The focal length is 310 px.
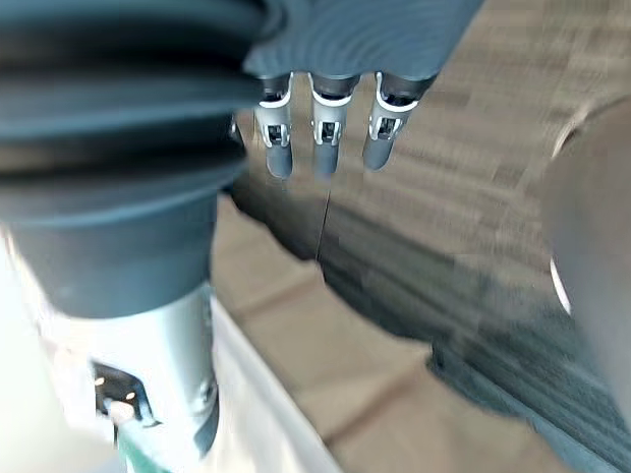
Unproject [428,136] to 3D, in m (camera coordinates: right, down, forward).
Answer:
(0.233, -0.205, 0.650)

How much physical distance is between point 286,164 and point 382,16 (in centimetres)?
11.4

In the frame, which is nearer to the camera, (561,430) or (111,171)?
(111,171)

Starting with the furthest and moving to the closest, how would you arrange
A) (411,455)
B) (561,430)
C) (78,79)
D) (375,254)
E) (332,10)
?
(375,254), (561,430), (411,455), (332,10), (78,79)

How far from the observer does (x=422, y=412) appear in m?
0.439

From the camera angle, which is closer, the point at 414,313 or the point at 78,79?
the point at 78,79

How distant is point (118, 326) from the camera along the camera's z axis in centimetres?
5.9

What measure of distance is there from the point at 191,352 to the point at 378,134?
127 millimetres

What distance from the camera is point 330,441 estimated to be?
1.231 ft

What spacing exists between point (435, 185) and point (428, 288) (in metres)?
0.229

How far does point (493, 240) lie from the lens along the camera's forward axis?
0.590 metres

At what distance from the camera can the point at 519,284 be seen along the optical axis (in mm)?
567

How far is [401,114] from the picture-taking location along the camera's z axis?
0.134 metres

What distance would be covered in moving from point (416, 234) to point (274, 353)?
0.410 m

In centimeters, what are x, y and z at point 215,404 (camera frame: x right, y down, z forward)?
(-2.8, 4.6, 8.2)

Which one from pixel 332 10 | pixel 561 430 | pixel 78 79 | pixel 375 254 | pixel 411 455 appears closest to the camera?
pixel 78 79

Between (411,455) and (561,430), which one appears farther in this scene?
(561,430)

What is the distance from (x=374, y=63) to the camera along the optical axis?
0.263 ft

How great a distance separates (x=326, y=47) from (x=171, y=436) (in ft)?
0.320

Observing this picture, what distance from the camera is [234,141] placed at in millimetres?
63

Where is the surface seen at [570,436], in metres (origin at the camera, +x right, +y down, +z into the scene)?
(0.449, 0.353, 0.531)

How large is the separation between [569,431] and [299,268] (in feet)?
2.068

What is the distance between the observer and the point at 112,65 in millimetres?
42
